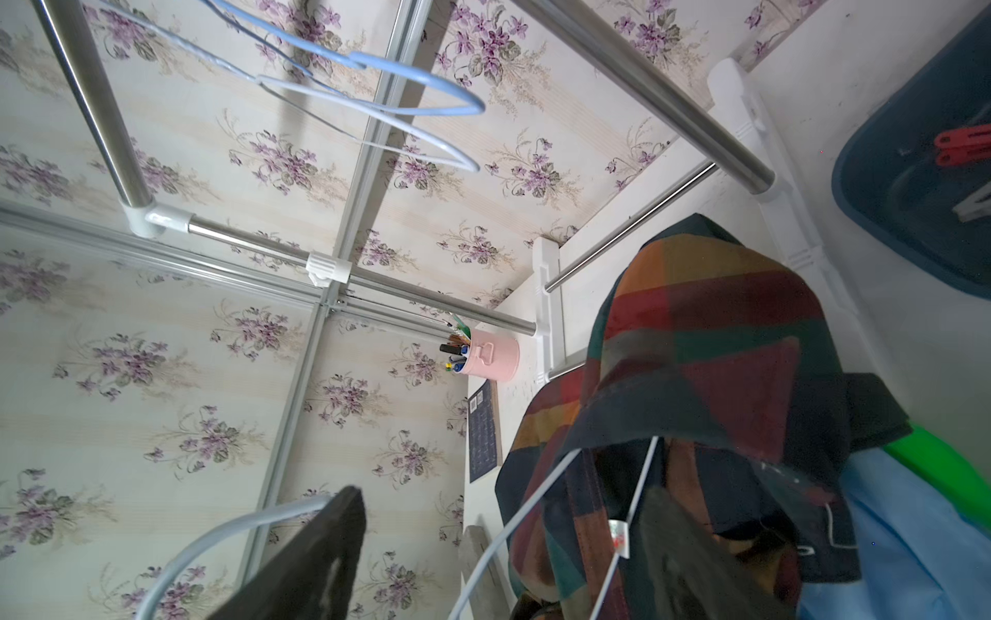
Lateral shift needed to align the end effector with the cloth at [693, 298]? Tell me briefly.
Roughly 12.2 centimeters right for the cloth at [693, 298].

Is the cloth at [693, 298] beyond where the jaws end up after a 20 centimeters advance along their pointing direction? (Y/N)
N

